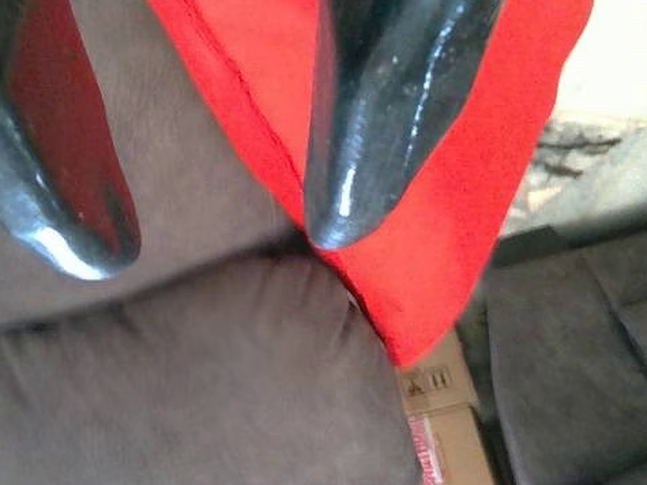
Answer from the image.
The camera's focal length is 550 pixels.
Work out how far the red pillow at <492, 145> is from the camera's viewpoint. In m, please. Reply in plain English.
Roughly 0.364 m.
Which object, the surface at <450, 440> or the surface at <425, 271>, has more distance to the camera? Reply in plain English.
That would be the surface at <450, 440>.
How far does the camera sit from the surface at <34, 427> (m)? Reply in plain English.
Its depth is about 0.380 m.
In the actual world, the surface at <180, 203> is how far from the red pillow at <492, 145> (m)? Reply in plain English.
Around 0.205 m, point to point.
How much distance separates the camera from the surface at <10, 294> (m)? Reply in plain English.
About 0.359 m.
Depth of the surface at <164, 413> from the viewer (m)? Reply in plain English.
It's 0.361 m away.
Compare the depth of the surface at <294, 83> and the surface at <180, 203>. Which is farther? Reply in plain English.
It's the surface at <180, 203>.
